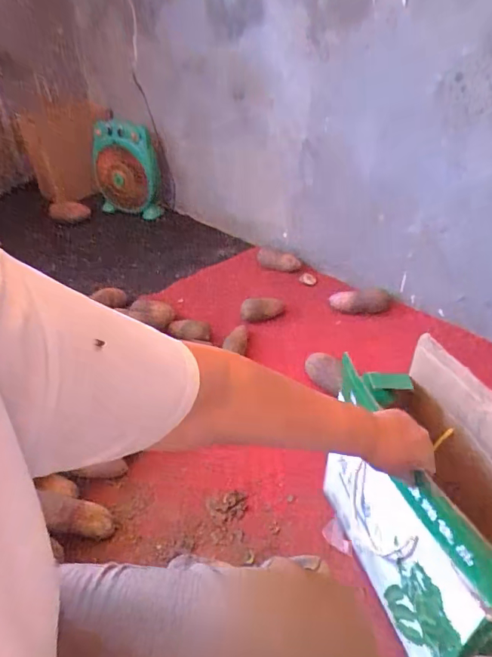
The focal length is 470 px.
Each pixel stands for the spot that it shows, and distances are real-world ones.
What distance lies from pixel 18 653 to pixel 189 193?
4.998 feet

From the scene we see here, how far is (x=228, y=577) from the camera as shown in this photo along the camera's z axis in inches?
14.12

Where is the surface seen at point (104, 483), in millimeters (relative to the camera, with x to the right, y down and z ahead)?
(-276, 303, 916)

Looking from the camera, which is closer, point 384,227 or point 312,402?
point 312,402

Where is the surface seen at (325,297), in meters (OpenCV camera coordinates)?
(0.226, -0.089, 1.331)

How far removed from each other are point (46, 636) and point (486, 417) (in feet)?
1.88

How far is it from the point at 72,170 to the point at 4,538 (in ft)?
5.42

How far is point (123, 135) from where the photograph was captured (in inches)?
59.24

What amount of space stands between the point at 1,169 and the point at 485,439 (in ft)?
5.87

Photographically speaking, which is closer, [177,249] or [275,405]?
[275,405]

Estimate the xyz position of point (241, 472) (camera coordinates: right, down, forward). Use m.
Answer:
(-0.010, 0.286, 0.932)

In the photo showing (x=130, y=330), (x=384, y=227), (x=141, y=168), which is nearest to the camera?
(x=130, y=330)

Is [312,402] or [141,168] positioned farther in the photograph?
[141,168]

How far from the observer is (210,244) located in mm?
1692

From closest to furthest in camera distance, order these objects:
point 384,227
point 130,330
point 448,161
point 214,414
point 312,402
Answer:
point 130,330 < point 214,414 < point 312,402 < point 448,161 < point 384,227

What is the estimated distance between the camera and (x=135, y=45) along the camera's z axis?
1.32m

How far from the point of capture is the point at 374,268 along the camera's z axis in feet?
4.52

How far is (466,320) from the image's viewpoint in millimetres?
1226

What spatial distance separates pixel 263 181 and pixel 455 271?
0.62 meters

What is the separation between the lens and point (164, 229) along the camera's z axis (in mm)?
1687

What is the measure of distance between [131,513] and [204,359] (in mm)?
611

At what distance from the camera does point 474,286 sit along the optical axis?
3.934 ft

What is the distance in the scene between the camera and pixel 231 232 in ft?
5.46
